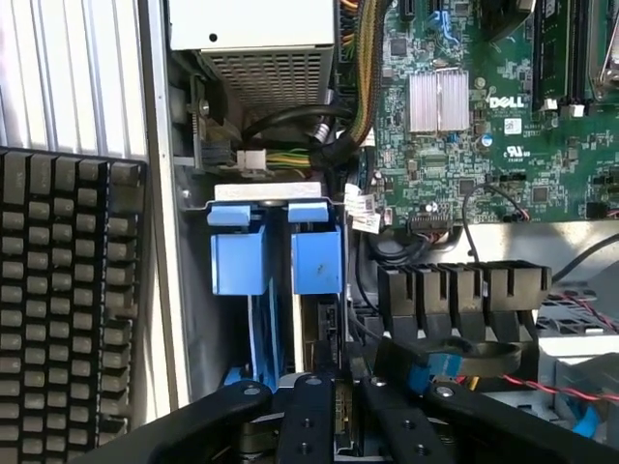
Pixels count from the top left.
From where the picture was taken, the spot at (305, 301) is about 6.8 inches away.
The camera depth at the spot at (80, 243) is 11.2 inches.
The camera is separated from the spot at (244, 168) by 8.3 inches.
The spot at (311, 268) lies at roughly 6.4 inches from the camera.
With the spot at (177, 201) set to zero depth, the spot at (427, 306) sits at 3.0 inches.
The distance between the lens and the spot at (28, 275) is 11.5 inches.
Measured point to point, the spot at (177, 201) and the spot at (427, 306) are 6.1 inches apart.
